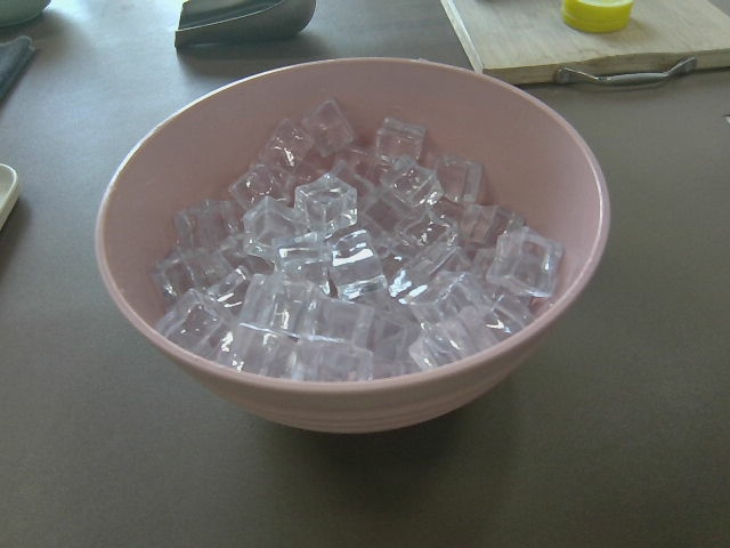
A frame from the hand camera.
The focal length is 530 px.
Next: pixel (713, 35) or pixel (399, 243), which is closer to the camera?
pixel (399, 243)
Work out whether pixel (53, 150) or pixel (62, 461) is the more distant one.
pixel (53, 150)
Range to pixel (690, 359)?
approximately 26.9 centimeters
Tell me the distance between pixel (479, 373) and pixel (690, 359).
approximately 16.3 centimeters
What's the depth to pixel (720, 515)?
approximately 21.9 centimeters
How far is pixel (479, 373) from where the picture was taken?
approximately 17.0 centimeters
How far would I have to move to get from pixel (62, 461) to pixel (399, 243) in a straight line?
approximately 18.5 centimeters
